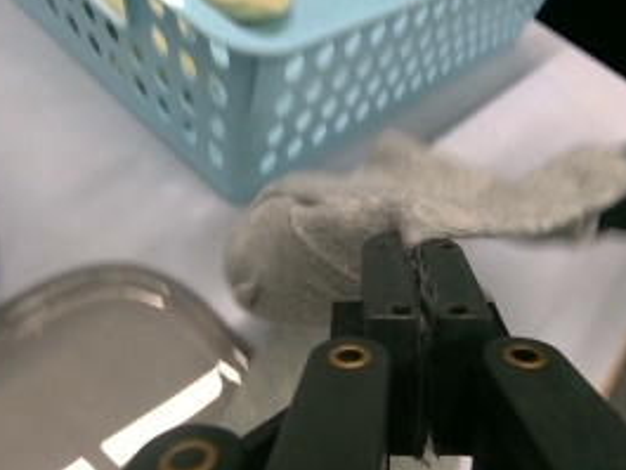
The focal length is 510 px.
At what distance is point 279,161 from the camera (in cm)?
21.1

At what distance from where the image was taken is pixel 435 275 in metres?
0.087

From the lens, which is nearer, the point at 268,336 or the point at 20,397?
the point at 20,397

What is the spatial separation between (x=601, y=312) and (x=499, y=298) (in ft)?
0.174

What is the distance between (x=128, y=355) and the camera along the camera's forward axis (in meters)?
0.169

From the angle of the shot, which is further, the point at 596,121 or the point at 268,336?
the point at 596,121

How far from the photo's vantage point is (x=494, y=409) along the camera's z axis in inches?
2.51

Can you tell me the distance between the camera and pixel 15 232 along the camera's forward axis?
187 mm

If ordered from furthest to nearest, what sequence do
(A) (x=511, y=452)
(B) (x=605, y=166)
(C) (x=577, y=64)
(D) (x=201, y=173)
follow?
(C) (x=577, y=64), (D) (x=201, y=173), (B) (x=605, y=166), (A) (x=511, y=452)

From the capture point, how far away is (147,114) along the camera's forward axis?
223 mm

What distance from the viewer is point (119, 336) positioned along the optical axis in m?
0.172

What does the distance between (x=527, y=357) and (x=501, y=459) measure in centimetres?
1.4

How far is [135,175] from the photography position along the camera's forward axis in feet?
0.701

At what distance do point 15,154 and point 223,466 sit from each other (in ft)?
0.631

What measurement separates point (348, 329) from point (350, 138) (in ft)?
0.577

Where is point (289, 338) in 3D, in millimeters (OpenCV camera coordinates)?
(-8, 36, 179)

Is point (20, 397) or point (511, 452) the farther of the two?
point (20, 397)

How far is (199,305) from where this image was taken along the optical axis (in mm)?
183

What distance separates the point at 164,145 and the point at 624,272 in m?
0.228

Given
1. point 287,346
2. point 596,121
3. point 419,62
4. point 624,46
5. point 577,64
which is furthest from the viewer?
point 624,46

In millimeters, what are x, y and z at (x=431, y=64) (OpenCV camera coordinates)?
(61, -87, 259)

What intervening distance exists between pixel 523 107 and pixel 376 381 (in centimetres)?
29.5

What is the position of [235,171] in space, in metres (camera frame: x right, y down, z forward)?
(-0.029, -0.024, 0.199)
